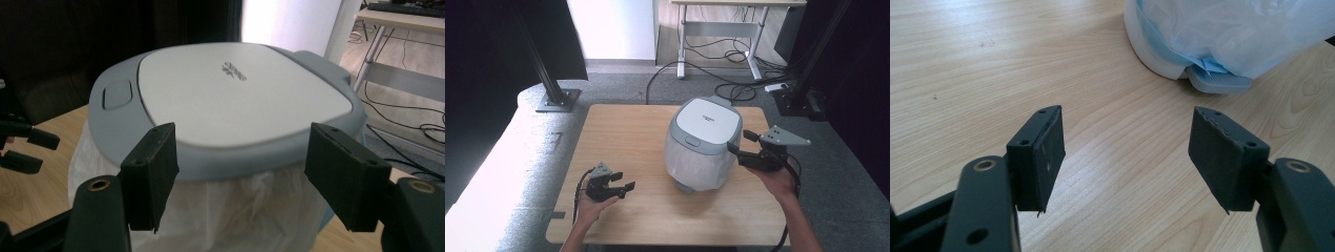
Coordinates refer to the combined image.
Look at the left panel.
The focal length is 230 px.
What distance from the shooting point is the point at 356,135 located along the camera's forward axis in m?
0.155

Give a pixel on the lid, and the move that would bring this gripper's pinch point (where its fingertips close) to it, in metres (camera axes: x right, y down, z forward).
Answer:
(236, 89), offset (0.002, -0.034, 0.063)

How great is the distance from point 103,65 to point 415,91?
2.017 meters

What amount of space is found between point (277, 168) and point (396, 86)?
1.884 meters

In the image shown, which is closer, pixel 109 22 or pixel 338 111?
pixel 338 111

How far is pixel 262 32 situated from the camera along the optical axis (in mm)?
1790

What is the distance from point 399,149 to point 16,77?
7.054 ft

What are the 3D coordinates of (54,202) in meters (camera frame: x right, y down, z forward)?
(-0.272, 0.124, 0.367)

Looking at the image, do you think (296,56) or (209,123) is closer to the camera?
(209,123)

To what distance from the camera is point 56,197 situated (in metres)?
0.373

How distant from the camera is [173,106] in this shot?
0.156 meters

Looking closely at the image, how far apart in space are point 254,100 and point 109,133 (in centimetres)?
9.8

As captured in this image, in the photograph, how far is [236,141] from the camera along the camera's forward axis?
0.131 m

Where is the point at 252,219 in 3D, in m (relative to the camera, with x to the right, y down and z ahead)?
(0.020, 0.063, 0.153)

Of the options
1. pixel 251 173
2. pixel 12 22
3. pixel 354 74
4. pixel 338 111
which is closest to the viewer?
pixel 251 173

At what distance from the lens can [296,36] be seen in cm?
166.5

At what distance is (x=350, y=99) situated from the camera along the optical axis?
0.558ft

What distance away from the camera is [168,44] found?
1654 millimetres
